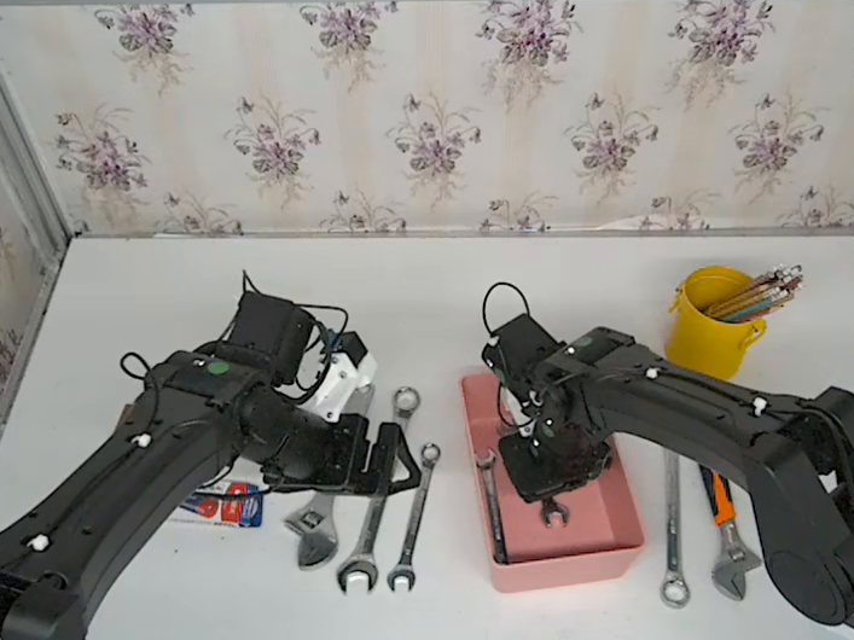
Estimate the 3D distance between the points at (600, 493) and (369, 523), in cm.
25.6
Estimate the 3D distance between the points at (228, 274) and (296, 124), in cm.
25.5
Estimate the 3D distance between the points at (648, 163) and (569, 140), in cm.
11.7
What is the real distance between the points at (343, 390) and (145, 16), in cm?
53.6
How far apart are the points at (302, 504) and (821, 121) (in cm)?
81.5
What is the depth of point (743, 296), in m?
0.988
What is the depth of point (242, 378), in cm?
62.4
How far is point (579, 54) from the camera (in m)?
1.070
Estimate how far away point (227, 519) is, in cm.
94.1
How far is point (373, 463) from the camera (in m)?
0.753
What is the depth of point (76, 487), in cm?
51.4
